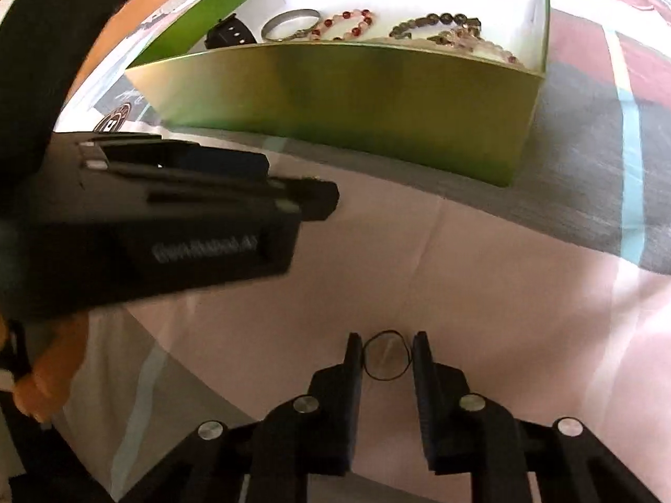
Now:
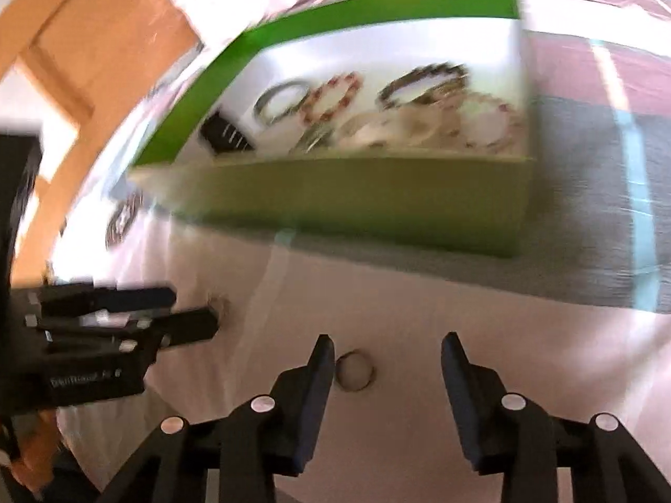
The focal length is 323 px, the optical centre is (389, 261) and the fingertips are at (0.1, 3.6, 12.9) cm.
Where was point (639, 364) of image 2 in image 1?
[623, 311]
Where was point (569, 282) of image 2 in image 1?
[559, 219]
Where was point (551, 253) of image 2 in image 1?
[544, 190]
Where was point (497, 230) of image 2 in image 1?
[496, 154]
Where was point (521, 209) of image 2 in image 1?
[522, 139]
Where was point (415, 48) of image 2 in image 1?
[432, 0]
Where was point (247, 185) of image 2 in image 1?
[253, 77]
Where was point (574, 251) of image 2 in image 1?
[566, 193]
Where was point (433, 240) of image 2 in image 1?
[430, 160]
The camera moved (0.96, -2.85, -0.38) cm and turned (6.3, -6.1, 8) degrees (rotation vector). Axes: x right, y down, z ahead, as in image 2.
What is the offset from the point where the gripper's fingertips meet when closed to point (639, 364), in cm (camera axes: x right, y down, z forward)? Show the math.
Match in image 1: (623, 311)
Lens distortion: too large to triangulate
Depth by eye ~ 11.4 cm
Right of the camera ~ 12.0 cm
Down from the camera ~ 5.0 cm
From the fingertips = (right, down, depth) - fingertips = (12.0, 5.0, 11.4) - (0.1, 3.6, 12.9) = (11.9, 1.4, -1.5) cm
Between the fingers? no
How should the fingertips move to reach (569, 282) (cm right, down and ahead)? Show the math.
Match in image 1: (559, 219)
Lens distortion: too large to triangulate
Depth by eye ~ 14.3 cm
Right of the camera ~ 8.9 cm
Down from the camera ~ 1.1 cm
From the fingertips = (right, down, depth) - fingertips = (8.9, 1.1, 14.3) - (0.1, 3.6, 12.9) = (8.8, -2.5, 1.4) cm
Between the fingers? no
